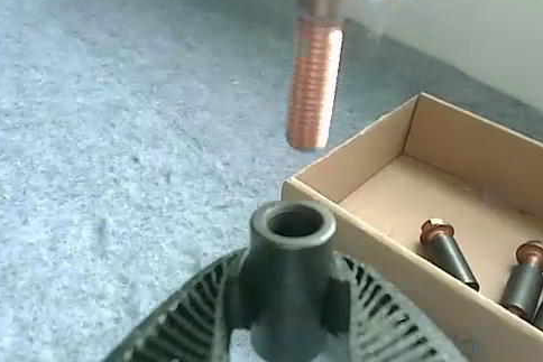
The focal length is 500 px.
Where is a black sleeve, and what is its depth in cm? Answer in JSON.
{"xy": [290, 282], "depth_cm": 10.7}
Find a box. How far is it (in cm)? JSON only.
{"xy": [513, 148], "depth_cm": 32.9}
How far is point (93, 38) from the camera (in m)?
0.480
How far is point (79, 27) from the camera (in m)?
0.495
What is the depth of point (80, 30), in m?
0.490
